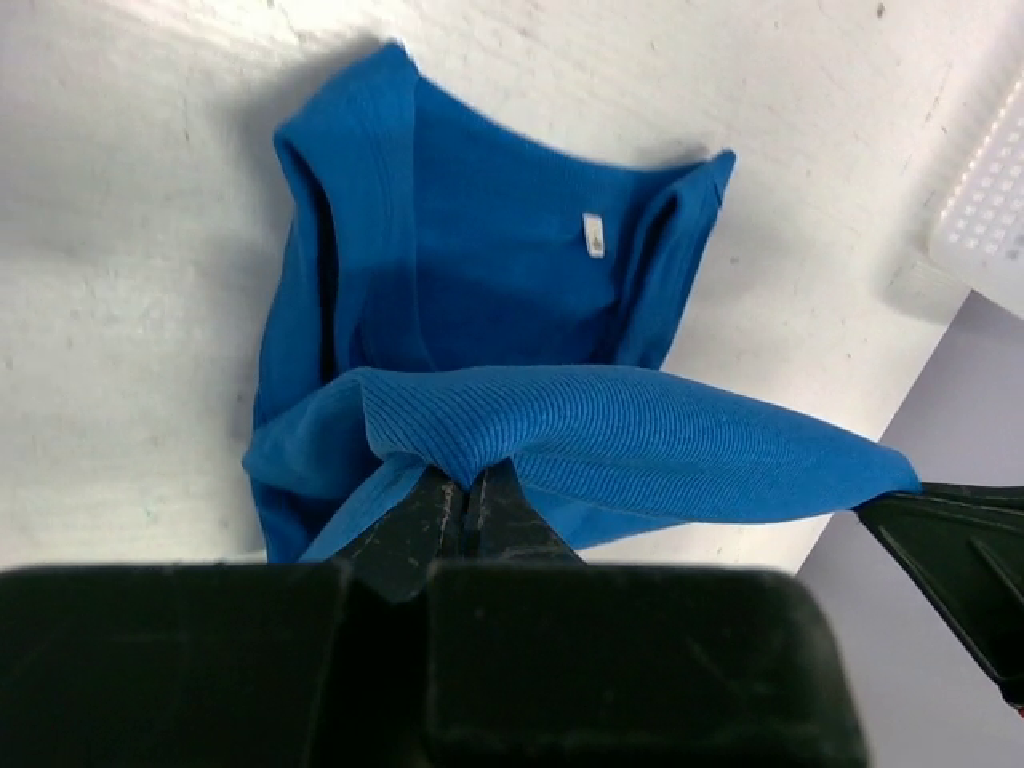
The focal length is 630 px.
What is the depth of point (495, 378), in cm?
13.7
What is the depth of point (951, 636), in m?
0.658
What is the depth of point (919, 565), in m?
0.226
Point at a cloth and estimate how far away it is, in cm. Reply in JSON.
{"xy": [624, 452], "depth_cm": 15.2}
